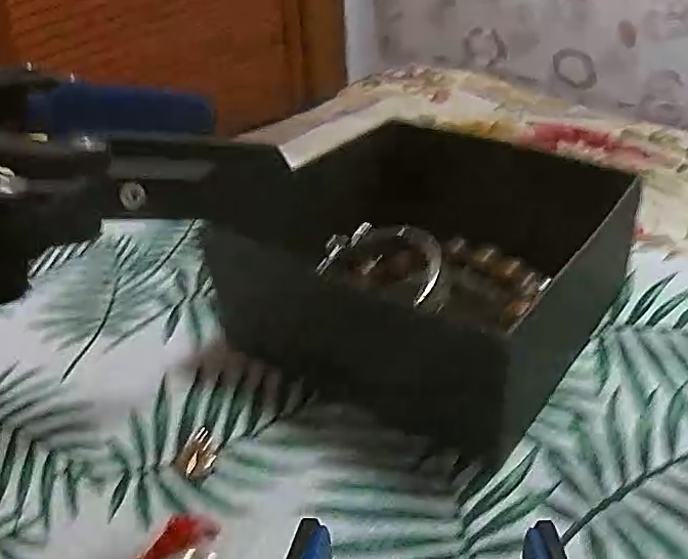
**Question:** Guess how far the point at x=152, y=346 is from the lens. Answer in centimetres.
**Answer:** The picture puts the point at x=152, y=346 at a depth of 27.1 centimetres.

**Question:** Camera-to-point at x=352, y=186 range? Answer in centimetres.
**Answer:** The distance between the lens and the point at x=352, y=186 is 29.4 centimetres.

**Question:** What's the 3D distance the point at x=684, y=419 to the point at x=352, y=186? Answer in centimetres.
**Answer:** A string stretched from the point at x=684, y=419 to the point at x=352, y=186 would measure 17.7 centimetres.

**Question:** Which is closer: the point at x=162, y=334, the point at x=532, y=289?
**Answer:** Looking at the point at x=162, y=334 and the point at x=532, y=289, the camera sits closer to the point at x=532, y=289.

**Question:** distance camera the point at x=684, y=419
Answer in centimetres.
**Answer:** The point at x=684, y=419 is at a depth of 19.7 centimetres.

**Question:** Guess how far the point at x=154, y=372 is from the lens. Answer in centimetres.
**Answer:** Measured from the camera, the point at x=154, y=372 is 25.5 centimetres away.

